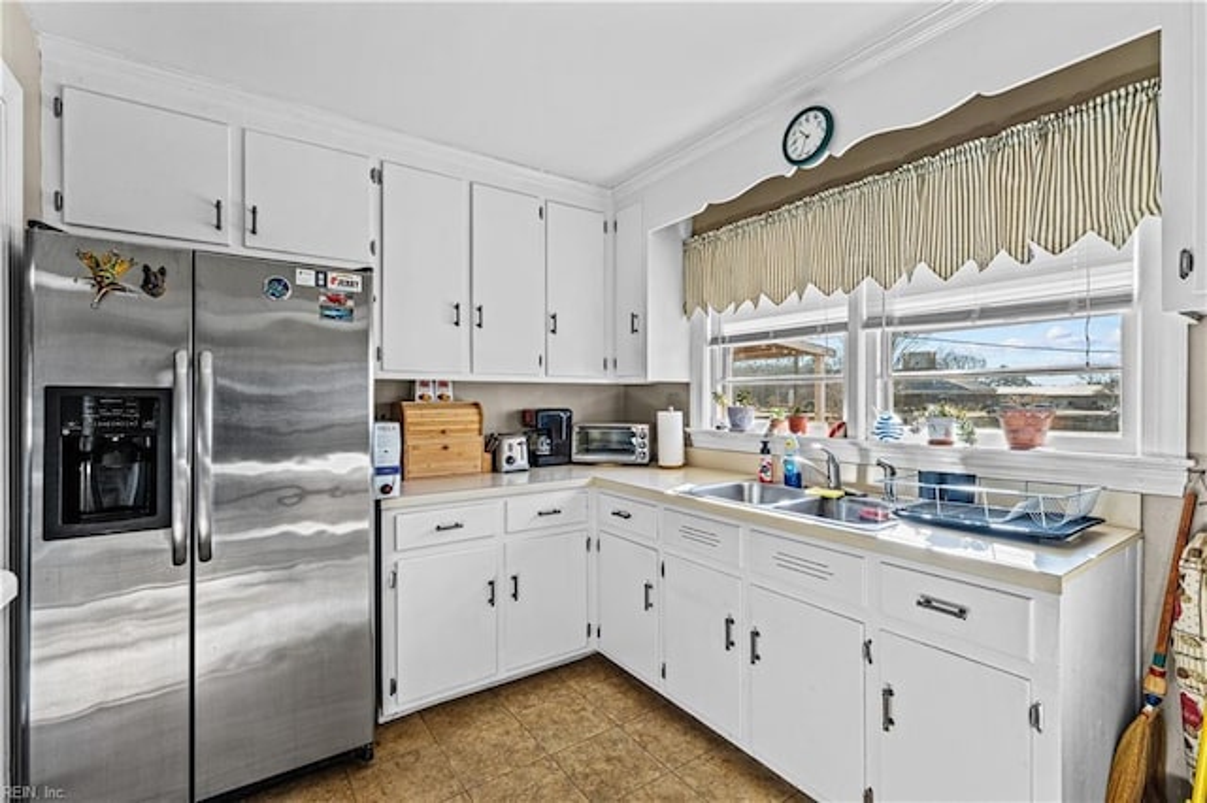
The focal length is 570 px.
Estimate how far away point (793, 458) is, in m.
2.461
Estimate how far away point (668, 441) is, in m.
3.104
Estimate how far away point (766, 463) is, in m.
2.574
